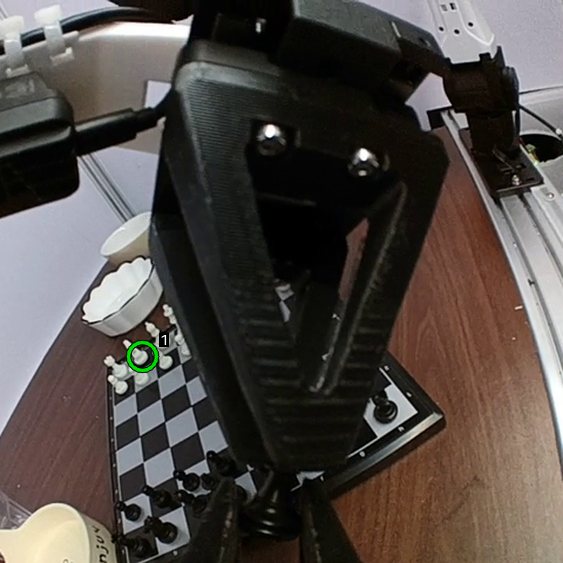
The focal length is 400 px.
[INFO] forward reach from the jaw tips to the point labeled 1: 0.31 m
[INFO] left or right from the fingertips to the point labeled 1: Left
